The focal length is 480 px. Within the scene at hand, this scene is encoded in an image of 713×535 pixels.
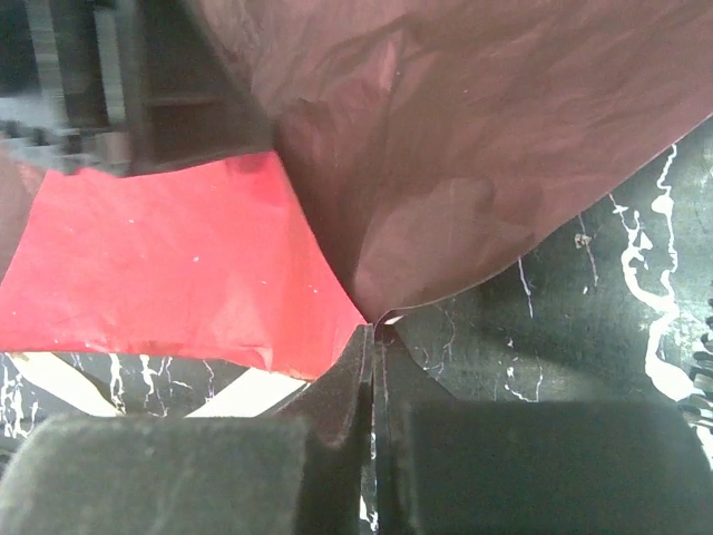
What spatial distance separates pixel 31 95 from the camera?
14.7 centimetres

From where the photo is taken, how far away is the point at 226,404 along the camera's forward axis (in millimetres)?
301

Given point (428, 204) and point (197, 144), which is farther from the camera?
point (428, 204)

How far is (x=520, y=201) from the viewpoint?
0.649 feet

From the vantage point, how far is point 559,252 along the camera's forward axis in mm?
199

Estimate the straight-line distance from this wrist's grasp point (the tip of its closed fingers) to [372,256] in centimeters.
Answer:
7.8

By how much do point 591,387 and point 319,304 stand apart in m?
0.129

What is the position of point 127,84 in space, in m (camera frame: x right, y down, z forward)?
(-0.068, -0.055, 0.148)

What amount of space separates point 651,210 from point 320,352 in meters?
0.158

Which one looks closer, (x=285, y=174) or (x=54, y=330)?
(x=285, y=174)

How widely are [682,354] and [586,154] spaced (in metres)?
0.087

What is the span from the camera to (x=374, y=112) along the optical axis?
0.221m

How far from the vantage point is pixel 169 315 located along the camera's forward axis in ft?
0.981

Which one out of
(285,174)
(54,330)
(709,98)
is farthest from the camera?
(54,330)

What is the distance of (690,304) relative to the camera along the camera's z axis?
0.178m

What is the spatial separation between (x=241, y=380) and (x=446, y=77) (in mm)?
203

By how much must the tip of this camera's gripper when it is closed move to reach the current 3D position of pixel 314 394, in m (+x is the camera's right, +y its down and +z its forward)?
(-0.008, 0.004, -0.059)

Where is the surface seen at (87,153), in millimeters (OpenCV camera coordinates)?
(-80, -34, 148)

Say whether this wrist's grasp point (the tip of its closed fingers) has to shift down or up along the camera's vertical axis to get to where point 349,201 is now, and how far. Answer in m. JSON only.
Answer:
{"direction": "up", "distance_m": 0.051}

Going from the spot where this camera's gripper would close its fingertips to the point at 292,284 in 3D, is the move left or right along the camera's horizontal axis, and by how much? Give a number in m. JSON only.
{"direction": "left", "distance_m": 0.033}

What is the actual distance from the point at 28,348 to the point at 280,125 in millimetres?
260

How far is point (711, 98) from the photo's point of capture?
0.165m

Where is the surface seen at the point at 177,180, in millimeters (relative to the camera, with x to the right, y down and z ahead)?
(-102, -50, 282)

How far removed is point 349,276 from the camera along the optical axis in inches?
8.98

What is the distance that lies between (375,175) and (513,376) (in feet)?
0.365

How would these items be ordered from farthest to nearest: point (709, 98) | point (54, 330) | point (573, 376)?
point (54, 330)
point (573, 376)
point (709, 98)

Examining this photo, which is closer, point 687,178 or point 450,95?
point 687,178
